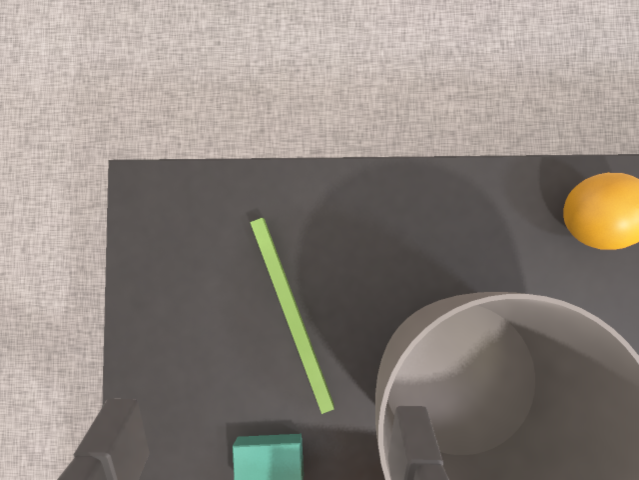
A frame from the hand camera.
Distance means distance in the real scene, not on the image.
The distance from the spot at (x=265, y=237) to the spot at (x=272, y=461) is 17.4 cm.
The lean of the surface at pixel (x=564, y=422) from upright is 10°.
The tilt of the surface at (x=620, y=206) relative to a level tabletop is 21°.
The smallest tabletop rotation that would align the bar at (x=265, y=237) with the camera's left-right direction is 69°.
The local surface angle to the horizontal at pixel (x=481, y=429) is 0°.
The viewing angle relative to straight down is 4°.
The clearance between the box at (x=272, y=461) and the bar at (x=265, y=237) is 2.6 cm.
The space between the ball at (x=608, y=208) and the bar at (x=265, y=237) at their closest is 21.8 cm.
